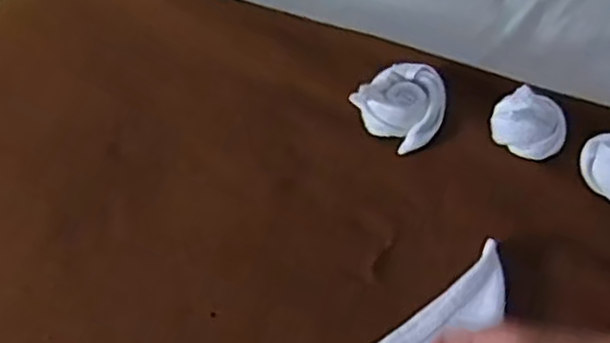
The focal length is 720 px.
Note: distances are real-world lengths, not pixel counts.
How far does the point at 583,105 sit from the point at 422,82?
0.530ft

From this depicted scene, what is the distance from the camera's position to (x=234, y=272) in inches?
25.19

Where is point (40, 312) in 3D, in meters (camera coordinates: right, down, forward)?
(-0.213, 0.114, 0.642)

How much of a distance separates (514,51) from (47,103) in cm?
50.0

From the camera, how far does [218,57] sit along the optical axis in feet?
2.564

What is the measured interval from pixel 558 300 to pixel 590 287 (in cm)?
2.9

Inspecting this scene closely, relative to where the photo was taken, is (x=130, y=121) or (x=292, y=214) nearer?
(x=292, y=214)

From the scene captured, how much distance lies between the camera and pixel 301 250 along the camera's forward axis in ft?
2.112

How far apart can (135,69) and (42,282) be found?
0.251 metres

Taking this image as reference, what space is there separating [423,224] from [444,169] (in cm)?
5.7

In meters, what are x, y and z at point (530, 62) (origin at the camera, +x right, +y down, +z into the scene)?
(0.248, -0.119, 0.759)

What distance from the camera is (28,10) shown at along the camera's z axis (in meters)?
0.892

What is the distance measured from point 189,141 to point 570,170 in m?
0.367

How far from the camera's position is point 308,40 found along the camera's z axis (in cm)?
77.5

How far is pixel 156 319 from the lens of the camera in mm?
627

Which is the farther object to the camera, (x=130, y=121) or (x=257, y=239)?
(x=130, y=121)

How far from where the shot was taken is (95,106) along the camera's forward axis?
0.778m

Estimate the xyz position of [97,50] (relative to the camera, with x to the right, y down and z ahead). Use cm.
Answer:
(-22.6, -13.6, 82.9)

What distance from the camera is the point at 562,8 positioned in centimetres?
80.9

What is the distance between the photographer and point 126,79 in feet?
2.607

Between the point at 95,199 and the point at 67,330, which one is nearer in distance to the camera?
the point at 67,330
